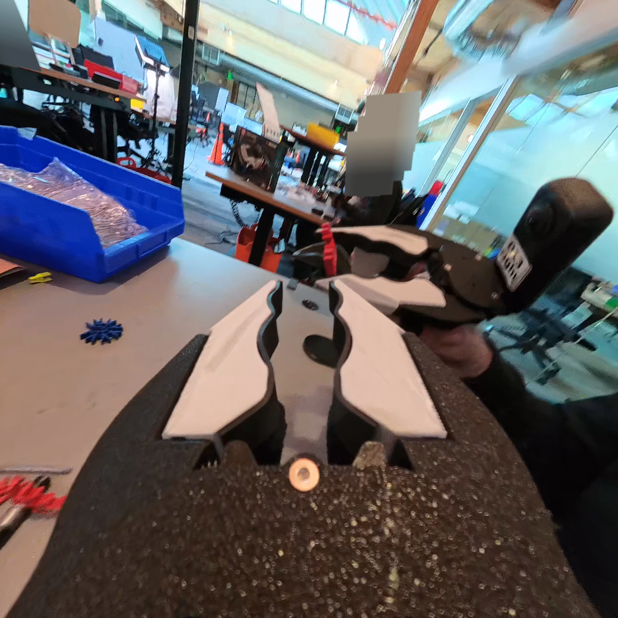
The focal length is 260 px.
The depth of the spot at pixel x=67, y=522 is 4.8 centimeters.
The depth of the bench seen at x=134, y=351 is 28.3 centimeters.
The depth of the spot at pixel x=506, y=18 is 295.4 centimeters.
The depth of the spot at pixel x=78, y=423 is 21.1 centimeters.
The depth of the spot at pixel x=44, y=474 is 17.9 centimeters.
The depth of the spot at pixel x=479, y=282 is 21.6 centimeters.
